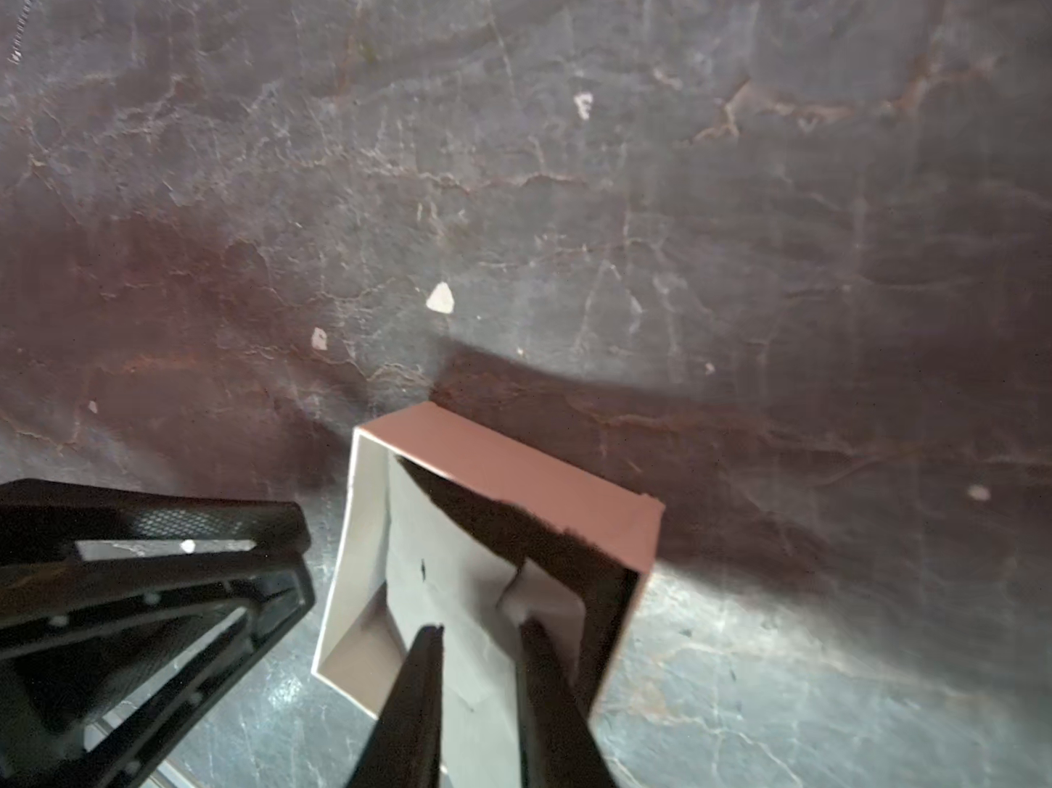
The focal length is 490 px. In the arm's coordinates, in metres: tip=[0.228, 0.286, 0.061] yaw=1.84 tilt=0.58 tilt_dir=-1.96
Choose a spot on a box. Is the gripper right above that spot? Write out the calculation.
Box: at (367, 655)
Where the gripper would land: (480, 650)
Gap right in the picture: about -0.044 m
Gap up in the picture: about -0.027 m
Picture right, in the arm's axes = (cos(yaw), sin(yaw)) = (cos(1.84), sin(1.84)) = (-0.266, 0.964)
Picture up, in the arm's axes = (-sin(yaw), cos(yaw)) = (-0.964, -0.266)
Move = gap right * picture right + gap up * picture up = -0.044 * (-0.266, 0.964) + (-0.027) * (-0.964, -0.266) = (0.038, -0.035) m
Target = tip + move = (0.228, 0.286) + (0.038, -0.035) = (0.266, 0.251) m
Distance to move = sqrt(0.038^2 + (-0.035)^2) = 0.052 m
Lined up (within 0.02 m)? 0.052 >= 0.02, so no
